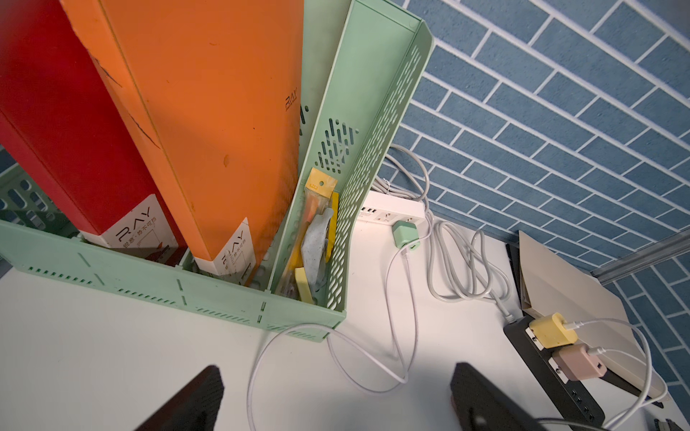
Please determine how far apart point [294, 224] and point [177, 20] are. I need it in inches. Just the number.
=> 10.9
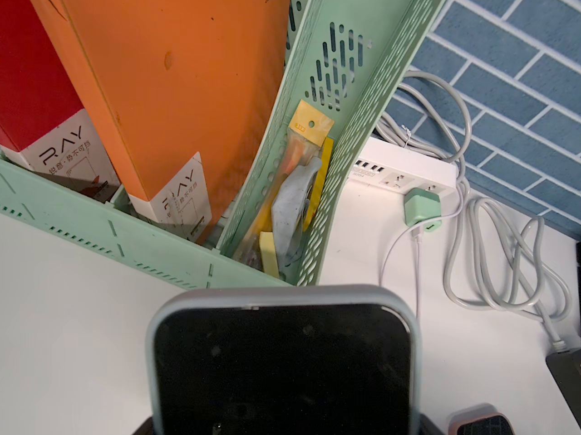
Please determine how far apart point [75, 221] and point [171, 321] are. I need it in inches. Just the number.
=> 8.7
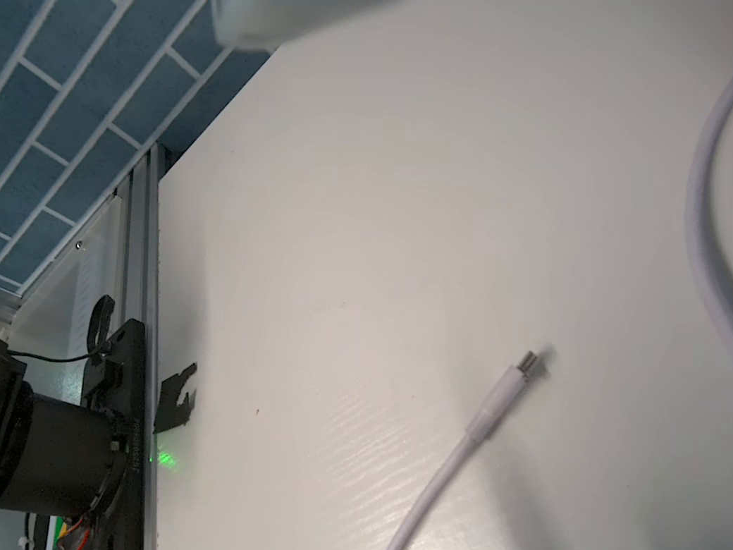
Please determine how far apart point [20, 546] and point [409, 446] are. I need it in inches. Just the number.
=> 12.7
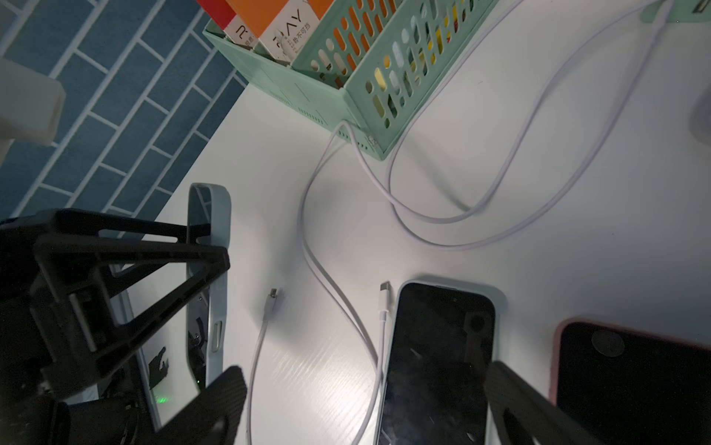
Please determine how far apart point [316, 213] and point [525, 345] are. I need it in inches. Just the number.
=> 8.6
